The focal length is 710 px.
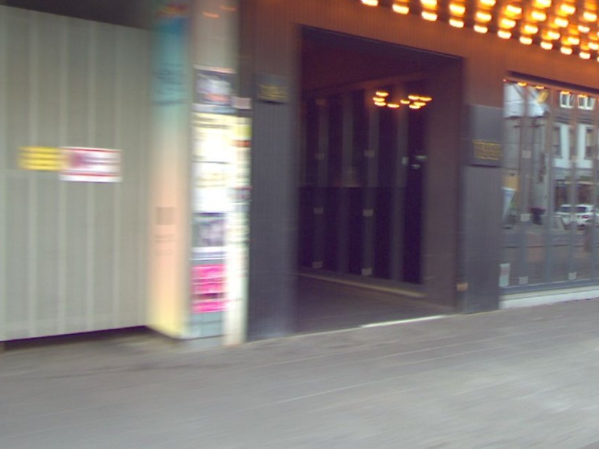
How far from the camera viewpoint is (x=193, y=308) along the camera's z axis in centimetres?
656

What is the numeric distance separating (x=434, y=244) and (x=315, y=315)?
6.15 feet

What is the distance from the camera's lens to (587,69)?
31.8 feet

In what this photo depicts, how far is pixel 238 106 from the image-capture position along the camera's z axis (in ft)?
22.0

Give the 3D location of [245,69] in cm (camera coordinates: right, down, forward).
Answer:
(-48, -139, 672)

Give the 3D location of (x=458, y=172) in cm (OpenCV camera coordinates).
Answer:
(196, -62, 856)

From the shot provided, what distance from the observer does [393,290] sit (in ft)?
31.5

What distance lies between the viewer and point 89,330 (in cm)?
718

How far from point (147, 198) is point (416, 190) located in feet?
12.4

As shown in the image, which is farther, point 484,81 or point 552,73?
point 552,73

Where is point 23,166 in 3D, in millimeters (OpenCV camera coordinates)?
(-2357, -485, 6446)

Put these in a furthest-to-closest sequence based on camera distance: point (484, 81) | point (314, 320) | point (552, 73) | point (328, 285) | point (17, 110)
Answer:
point (328, 285) → point (552, 73) → point (484, 81) → point (314, 320) → point (17, 110)

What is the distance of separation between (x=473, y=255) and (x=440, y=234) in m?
0.53

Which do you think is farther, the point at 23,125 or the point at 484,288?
the point at 484,288

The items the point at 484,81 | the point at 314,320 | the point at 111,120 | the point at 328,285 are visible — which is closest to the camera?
the point at 111,120

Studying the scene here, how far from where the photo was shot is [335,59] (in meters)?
10.7

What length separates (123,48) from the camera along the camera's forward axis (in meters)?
6.87

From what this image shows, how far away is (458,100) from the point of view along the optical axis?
8573 mm

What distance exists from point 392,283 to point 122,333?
3.89 metres

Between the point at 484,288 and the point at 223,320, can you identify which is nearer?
the point at 223,320

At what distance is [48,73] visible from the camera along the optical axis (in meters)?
6.58

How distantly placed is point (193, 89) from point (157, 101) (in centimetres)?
76

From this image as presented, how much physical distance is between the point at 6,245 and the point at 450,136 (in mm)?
5059
